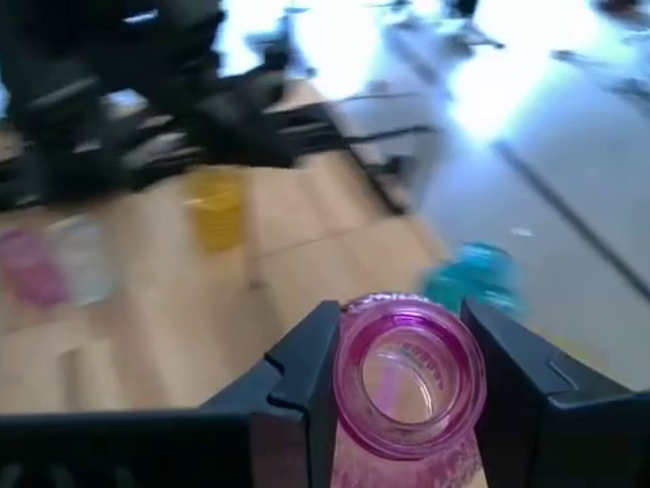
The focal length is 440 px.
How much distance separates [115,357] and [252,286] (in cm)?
15.6

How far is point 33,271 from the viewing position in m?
0.451

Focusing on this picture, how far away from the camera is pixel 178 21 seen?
11.65 inches

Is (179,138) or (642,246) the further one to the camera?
(642,246)

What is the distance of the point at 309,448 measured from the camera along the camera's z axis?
0.213 feet

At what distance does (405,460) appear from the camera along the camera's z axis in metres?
0.082

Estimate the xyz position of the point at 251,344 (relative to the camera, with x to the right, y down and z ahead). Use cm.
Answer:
(-7.8, 10.8, 47.5)

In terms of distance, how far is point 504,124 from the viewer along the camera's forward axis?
91.21 inches

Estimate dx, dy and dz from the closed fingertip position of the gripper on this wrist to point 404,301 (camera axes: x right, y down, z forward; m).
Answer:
(-0.002, -0.006, -0.015)

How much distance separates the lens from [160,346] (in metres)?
0.468

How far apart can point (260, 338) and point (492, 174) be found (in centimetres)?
182.1

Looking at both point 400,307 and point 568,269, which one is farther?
point 568,269

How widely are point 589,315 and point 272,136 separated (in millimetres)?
1604

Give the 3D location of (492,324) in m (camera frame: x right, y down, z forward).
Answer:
(0.033, 0.016, 0.085)

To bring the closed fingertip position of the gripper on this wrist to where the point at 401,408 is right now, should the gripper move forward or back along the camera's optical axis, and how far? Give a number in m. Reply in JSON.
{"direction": "back", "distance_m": 0.024}

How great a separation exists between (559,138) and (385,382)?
256.6cm

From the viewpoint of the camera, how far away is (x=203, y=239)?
1.745 ft

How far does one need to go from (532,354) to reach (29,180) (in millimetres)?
655

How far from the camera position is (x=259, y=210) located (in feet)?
1.966

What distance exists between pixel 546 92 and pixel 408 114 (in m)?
0.960

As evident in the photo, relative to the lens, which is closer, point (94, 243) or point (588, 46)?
point (94, 243)

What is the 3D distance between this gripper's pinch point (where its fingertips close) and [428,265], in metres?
0.404

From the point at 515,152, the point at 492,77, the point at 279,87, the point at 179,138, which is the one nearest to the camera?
the point at 179,138

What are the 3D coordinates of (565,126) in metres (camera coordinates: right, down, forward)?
(1.334, -0.650, 2.333)

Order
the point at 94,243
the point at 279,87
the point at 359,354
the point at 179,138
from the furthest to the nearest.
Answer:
the point at 94,243, the point at 279,87, the point at 179,138, the point at 359,354

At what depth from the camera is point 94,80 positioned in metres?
0.347

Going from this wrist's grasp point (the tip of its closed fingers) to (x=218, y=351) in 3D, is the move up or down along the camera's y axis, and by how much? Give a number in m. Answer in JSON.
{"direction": "down", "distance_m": 0.094}
